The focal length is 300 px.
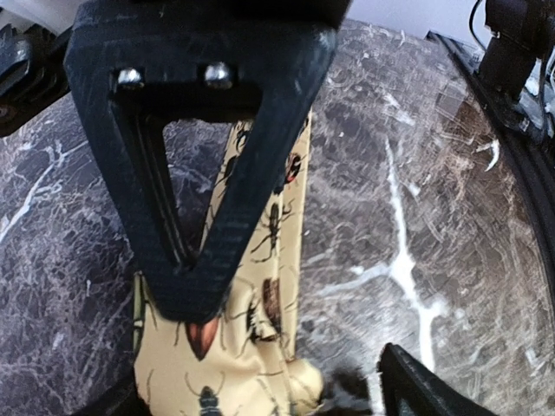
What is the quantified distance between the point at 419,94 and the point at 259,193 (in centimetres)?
25.3

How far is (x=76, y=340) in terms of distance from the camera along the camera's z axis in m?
0.10

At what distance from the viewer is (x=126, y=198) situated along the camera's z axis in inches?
2.67

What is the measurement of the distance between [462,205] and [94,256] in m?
0.21

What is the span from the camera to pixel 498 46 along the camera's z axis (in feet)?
0.77

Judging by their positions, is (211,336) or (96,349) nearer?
(211,336)

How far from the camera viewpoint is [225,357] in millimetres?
70

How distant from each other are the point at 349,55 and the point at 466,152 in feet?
0.53

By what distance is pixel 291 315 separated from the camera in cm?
11.6

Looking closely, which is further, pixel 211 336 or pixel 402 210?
pixel 402 210

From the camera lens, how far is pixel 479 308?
12.0cm

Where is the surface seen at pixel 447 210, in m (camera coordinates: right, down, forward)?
(0.107, 0.001, 0.159)

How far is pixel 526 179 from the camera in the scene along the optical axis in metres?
0.19

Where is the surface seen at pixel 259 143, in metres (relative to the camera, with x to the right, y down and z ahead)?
(-0.002, -0.014, 0.062)

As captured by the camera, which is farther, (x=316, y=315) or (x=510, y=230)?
(x=510, y=230)

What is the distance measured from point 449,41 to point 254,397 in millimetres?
572

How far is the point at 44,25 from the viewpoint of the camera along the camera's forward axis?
0.07m

